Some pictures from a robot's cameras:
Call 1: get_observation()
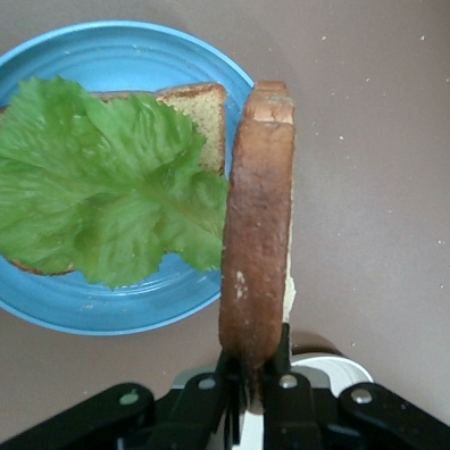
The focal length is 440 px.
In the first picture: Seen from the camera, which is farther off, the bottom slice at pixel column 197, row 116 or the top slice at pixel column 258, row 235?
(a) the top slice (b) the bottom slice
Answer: b
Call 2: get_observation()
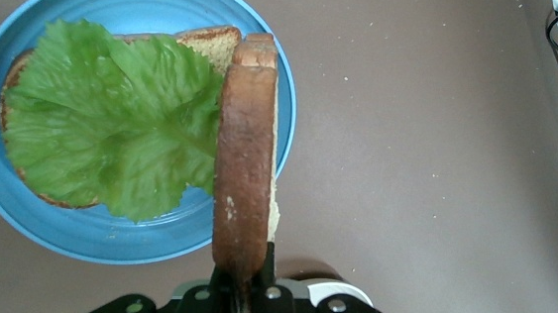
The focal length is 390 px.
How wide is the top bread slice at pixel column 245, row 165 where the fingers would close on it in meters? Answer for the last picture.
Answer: 0.018m
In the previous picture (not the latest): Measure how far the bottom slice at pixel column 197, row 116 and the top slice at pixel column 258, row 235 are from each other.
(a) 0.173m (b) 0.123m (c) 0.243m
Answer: a
